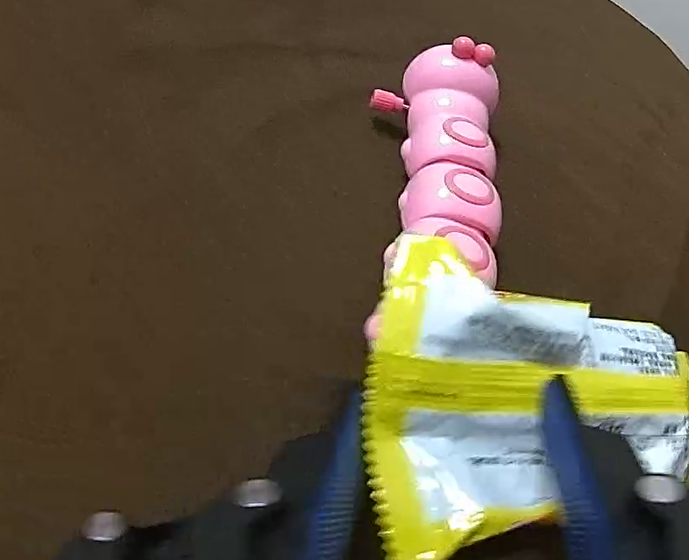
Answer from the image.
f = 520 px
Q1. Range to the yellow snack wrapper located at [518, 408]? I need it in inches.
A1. About 4.4 inches.

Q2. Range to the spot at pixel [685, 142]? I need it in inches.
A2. About 10.9 inches.

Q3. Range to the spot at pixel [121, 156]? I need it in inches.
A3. About 6.1 inches.

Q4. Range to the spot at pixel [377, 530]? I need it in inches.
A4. About 4.6 inches.

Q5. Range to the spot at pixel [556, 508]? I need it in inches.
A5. About 4.1 inches.

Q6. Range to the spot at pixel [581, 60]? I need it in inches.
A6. About 11.3 inches.

